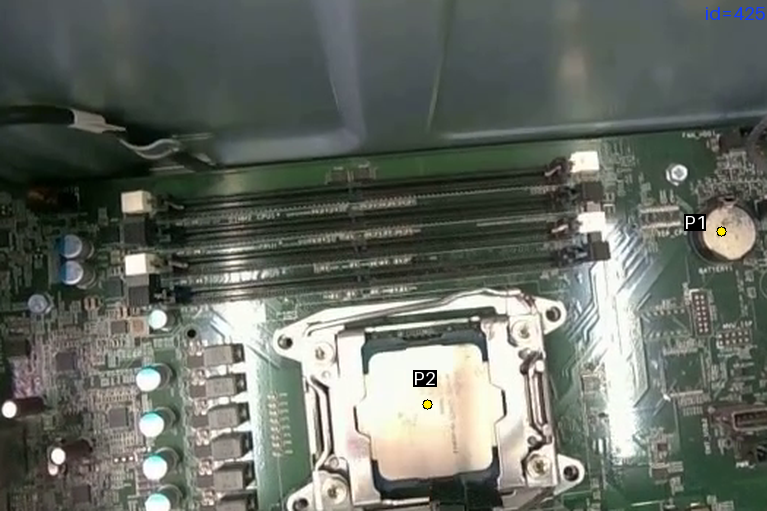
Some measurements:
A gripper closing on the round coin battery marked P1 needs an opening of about 0.9 inches.
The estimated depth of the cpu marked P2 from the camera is 7.7 inches.
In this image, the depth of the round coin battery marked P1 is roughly 8.2 inches.
